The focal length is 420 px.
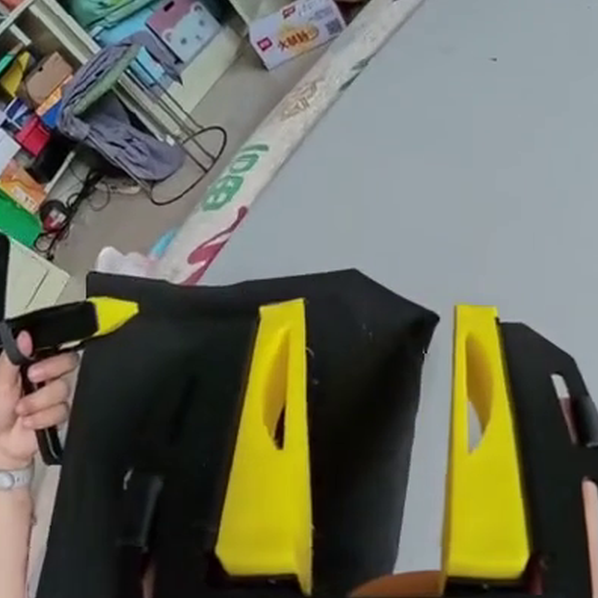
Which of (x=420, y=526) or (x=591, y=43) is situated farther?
(x=591, y=43)

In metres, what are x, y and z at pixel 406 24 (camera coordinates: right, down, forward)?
(0.125, -0.353, 0.471)

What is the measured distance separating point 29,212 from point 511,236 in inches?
92.44

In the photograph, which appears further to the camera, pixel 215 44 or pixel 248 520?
pixel 215 44

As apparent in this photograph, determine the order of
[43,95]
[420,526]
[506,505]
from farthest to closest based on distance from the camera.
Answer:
[43,95] > [420,526] > [506,505]

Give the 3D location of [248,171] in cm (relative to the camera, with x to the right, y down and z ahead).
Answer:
(-6.1, -14.7, 48.6)

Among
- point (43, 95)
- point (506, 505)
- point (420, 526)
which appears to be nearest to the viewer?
point (506, 505)

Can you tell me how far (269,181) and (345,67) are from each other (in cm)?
22.4

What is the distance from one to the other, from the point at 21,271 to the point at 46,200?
653 millimetres

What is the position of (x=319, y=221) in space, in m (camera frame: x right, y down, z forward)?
(0.016, -0.065, 0.355)

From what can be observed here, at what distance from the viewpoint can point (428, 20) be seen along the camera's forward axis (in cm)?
45.0

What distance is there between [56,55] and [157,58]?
0.491 m

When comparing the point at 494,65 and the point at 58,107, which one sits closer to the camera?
the point at 494,65

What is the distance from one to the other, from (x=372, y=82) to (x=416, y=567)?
0.449 m

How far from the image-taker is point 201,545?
2.46 inches

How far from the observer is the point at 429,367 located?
23.4 centimetres

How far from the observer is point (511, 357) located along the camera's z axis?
0.292ft

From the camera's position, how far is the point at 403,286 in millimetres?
273

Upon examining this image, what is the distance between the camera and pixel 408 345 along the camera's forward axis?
234mm

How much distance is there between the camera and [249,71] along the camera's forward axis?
2004mm

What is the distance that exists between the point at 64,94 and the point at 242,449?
1799 millimetres

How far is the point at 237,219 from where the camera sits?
1.467 feet

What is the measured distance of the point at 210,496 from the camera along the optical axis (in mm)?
70
